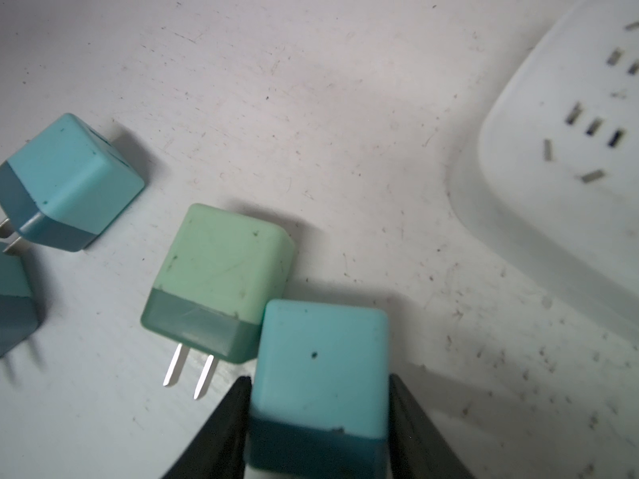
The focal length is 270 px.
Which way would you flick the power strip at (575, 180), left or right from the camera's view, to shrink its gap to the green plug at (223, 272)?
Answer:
Left.
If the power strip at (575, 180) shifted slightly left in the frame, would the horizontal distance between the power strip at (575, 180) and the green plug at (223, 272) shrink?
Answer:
Yes.
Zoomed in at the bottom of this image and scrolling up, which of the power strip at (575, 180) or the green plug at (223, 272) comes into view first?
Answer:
The green plug.
